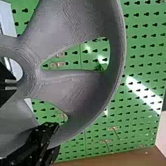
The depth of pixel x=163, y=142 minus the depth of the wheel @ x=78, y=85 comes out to 1.013 meters.
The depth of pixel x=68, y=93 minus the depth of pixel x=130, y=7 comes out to -0.495 meters.
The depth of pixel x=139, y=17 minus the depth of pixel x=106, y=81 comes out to 0.525 meters.
